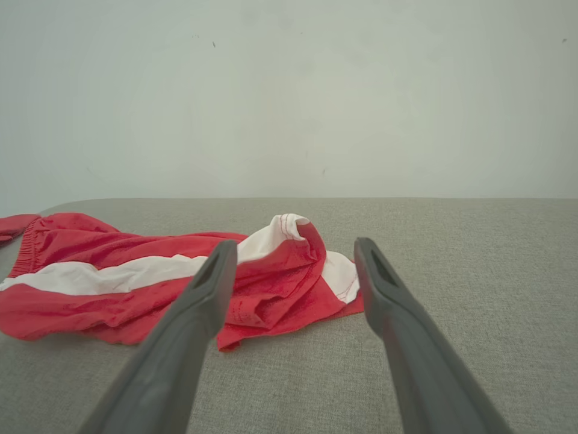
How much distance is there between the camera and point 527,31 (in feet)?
1.465

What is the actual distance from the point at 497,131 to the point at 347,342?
0.506m

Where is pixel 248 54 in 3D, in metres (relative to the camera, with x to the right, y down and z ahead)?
(-0.074, -0.301, 0.576)

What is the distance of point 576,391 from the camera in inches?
6.11

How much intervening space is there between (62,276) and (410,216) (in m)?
0.377

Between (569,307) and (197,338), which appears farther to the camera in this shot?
(569,307)

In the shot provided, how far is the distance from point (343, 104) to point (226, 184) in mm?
308

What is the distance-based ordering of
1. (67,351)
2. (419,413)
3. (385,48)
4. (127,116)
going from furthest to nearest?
(127,116)
(385,48)
(67,351)
(419,413)

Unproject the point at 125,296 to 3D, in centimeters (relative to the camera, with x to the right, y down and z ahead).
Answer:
(-13.6, 6.7, 25.0)

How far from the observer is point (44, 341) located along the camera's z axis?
0.257 m

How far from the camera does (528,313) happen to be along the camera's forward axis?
0.208 meters

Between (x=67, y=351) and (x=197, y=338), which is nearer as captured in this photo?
(x=197, y=338)

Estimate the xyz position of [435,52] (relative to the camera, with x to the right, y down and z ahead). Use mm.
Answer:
(245, -274, 493)

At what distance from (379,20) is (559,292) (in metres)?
0.481

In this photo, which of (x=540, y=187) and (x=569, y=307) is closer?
(x=569, y=307)

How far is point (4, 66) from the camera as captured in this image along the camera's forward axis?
73.0 cm

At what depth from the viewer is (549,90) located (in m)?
0.465

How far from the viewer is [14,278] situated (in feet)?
0.921

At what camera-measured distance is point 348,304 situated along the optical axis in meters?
0.235

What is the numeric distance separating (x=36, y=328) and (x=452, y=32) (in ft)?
2.131

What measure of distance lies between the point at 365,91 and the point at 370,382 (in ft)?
1.643

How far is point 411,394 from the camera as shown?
5.8cm

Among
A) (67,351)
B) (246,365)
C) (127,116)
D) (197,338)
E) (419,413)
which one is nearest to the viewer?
(419,413)
